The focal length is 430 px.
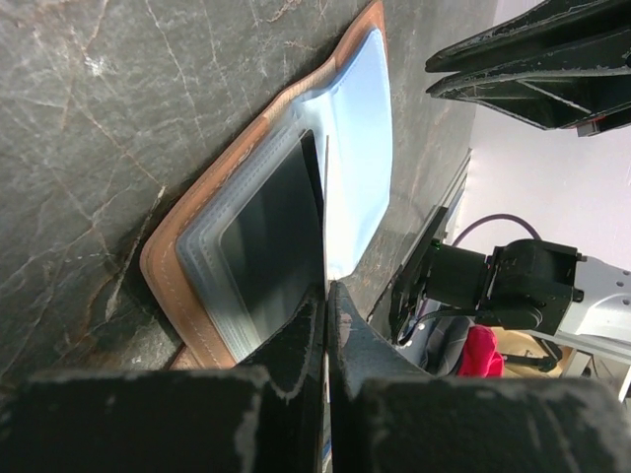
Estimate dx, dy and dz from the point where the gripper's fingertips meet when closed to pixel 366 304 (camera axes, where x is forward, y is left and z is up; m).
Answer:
(0.161, -0.033, -0.031)

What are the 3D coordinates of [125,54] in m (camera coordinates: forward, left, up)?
(0.085, 0.037, 0.036)

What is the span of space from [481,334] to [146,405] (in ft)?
2.727

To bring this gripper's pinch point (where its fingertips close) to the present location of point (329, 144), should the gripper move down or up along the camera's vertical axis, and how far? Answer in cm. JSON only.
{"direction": "up", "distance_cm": 5.3}

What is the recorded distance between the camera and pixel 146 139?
0.095 metres

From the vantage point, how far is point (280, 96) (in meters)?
0.136

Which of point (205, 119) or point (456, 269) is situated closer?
point (205, 119)

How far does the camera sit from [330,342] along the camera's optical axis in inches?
3.61

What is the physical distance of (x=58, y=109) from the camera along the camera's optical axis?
0.076m

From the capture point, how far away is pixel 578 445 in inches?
1.14

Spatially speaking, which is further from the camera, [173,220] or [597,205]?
[597,205]

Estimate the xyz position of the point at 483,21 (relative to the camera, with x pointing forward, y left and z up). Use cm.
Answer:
(47.2, -19.0, 24.4)

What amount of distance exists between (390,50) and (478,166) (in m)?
0.525

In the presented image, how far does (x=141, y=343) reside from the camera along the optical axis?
0.109 metres

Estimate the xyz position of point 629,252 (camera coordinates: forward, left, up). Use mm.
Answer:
(636, -487, -25)

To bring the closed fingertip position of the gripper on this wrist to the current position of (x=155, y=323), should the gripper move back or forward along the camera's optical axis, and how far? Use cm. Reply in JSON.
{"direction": "back", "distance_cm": 3.7}

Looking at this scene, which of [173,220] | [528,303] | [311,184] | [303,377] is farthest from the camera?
[528,303]

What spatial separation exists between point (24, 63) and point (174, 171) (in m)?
0.039

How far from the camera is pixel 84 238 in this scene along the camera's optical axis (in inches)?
3.43

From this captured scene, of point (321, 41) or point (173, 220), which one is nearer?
point (173, 220)

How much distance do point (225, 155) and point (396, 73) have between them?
0.159 meters

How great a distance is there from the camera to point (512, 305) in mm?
388

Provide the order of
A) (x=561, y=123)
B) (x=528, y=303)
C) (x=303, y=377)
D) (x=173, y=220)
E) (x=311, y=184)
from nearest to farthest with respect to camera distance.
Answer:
(x=303, y=377) < (x=173, y=220) < (x=311, y=184) < (x=561, y=123) < (x=528, y=303)

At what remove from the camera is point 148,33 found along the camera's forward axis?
88 millimetres

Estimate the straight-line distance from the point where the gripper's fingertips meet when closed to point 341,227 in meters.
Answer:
0.045

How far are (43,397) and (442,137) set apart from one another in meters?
0.431

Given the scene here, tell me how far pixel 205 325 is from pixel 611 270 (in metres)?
0.398
